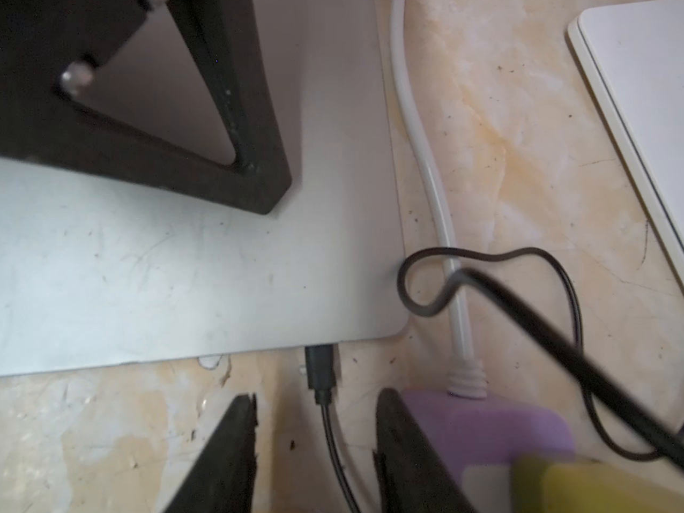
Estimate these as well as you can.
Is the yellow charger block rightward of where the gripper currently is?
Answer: yes
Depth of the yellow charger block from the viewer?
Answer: 8.6 cm
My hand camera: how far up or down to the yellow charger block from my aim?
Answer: down by 0.7 cm
